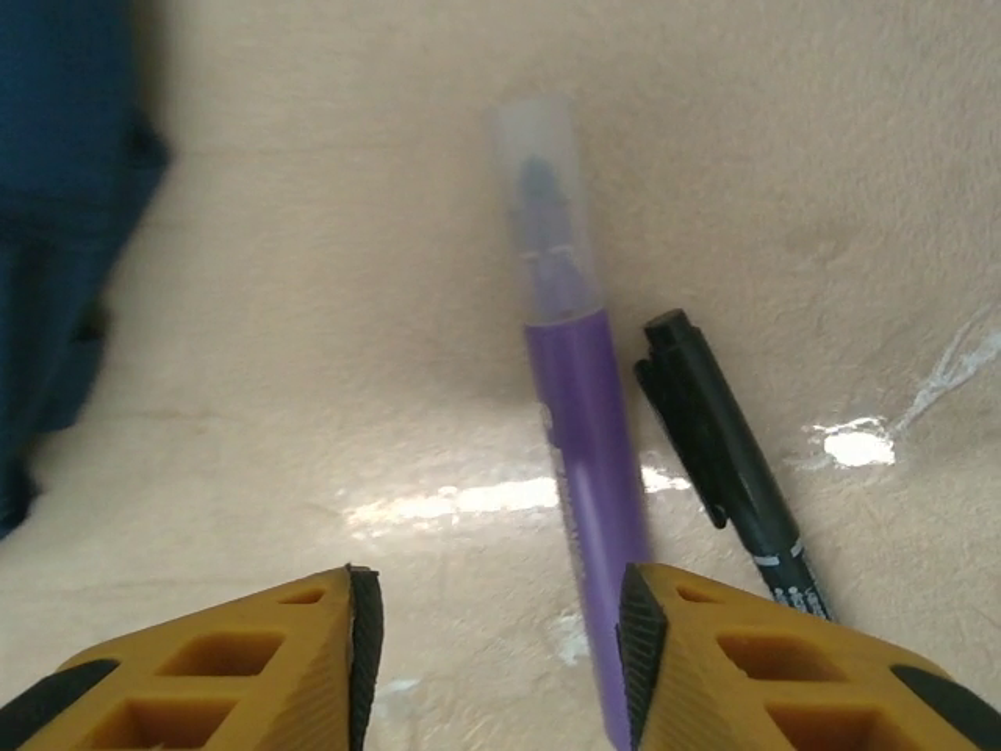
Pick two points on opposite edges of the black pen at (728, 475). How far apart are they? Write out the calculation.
Real size ≈ 1.3 cm
Edge pixels: (697, 492), (764, 458)
Size in pixels = √((764 − 697)² + (492 − 458)²) = 75 px
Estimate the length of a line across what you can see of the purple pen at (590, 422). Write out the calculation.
Real size ≈ 1.4 cm
Edge pixels: (548, 430), (625, 416)
Size in pixels = √((625 − 548)² + (430 − 416)²) = 78 px
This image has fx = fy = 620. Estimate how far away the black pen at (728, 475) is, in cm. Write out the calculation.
Distance from the camera = focal length × real size / size in pixels = 620 × 1.3 / 75 = 10.7 cm
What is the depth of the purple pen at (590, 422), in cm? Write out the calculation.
Distance from the camera = focal length × real size / size in pixels = 620 × 1.4 / 78 = 11.1 cm
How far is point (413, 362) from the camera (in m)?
0.12
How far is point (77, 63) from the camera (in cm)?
10.9
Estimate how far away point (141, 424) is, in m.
0.15
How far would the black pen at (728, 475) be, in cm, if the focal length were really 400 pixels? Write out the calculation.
Distance from the camera = focal length × real size / size in pixels = 400 × 1.3 / 75 = 6.9 cm
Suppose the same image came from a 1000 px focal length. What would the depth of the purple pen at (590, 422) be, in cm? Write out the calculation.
Distance from the camera = focal length × real size / size in pixels = 1000 × 1.4 / 78 = 17.9 cm
